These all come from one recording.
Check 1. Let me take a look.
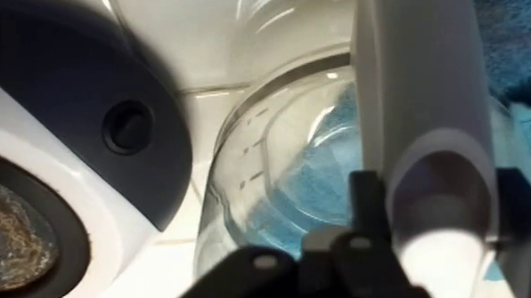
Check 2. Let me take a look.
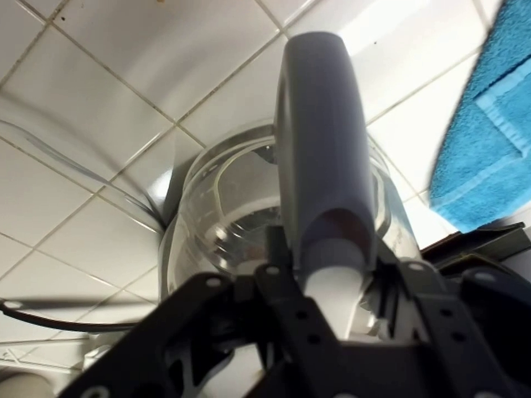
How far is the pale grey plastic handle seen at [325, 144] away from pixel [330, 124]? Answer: Around 0.9 cm, point to point.
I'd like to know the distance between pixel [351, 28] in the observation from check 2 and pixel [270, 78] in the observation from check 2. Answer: ~6.8 cm
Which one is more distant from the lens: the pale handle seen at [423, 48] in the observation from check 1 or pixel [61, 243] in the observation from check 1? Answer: Looks like pixel [61, 243] in the observation from check 1.
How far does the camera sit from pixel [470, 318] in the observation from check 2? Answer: About 9.8 cm from the camera.
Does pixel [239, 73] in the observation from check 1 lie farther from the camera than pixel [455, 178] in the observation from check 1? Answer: Yes
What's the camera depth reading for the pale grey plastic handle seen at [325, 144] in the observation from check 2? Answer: It's about 14.2 cm away.
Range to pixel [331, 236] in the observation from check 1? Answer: I'd say 14.2 cm.
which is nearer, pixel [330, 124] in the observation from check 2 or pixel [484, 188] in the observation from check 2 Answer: Going with pixel [330, 124] in the observation from check 2.
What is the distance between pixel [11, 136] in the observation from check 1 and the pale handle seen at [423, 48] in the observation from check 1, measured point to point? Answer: That's roughly 16.7 cm.
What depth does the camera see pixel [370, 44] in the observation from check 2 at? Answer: It's roughly 30.1 cm from the lens.
